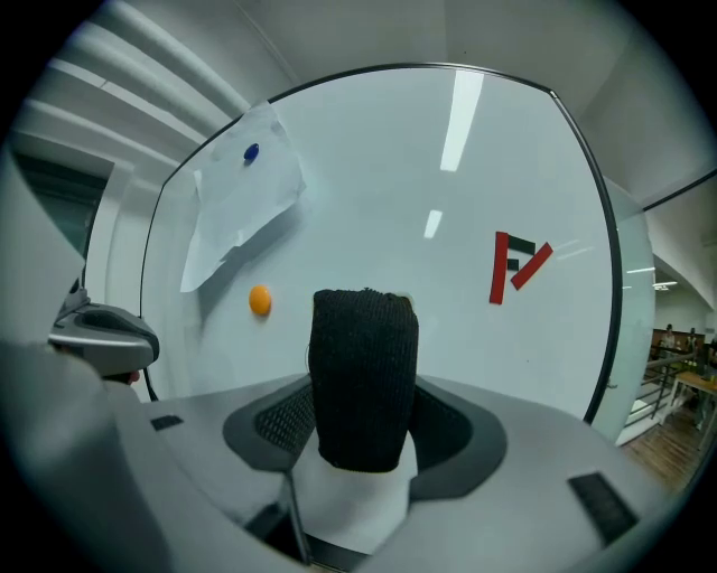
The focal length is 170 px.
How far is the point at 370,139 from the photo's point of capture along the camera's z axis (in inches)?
5.66

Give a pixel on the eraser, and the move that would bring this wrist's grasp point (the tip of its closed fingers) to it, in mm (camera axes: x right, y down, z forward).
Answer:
(363, 375), offset (8, -9, -27)

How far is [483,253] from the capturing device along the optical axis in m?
0.112

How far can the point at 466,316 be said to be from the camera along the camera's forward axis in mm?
113

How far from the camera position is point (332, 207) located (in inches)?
5.87

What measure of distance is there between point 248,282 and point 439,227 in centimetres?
20.2

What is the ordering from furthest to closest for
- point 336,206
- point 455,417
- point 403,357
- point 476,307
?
point 336,206 → point 476,307 → point 403,357 → point 455,417

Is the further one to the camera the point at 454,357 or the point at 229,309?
the point at 229,309

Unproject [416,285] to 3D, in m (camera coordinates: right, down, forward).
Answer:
(0.042, -0.002, 0.125)

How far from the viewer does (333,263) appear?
145 millimetres

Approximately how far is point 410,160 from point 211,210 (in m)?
0.297

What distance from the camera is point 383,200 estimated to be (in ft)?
0.446

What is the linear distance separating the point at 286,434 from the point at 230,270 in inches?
7.93

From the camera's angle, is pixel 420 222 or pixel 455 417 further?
pixel 420 222

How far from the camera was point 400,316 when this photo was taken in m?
0.083

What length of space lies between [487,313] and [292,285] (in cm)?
16.8

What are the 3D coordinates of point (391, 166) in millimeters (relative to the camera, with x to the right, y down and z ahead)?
(29, -114, 136)

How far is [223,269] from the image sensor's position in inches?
7.41
